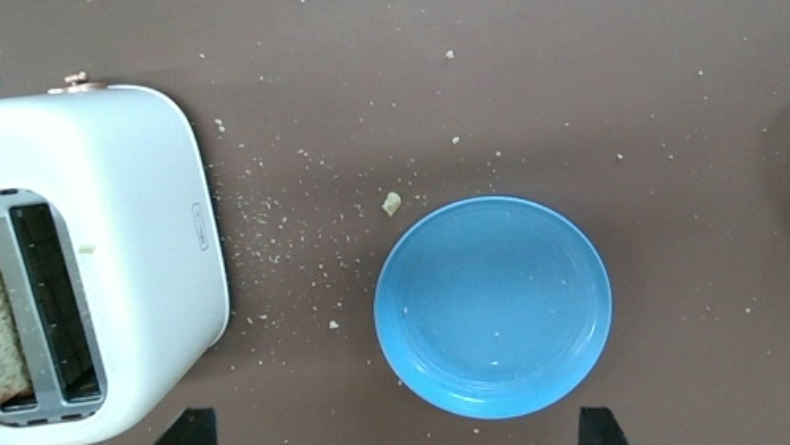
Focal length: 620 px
Vertical direction in the photo, the blue plate @ (494, 300) to the toaster: up.
Relative to the toaster, the blue plate @ (494, 300) is on the right in the image.
toward the blue plate @ (494, 300), the camera-relative depth direction for the toaster: farther
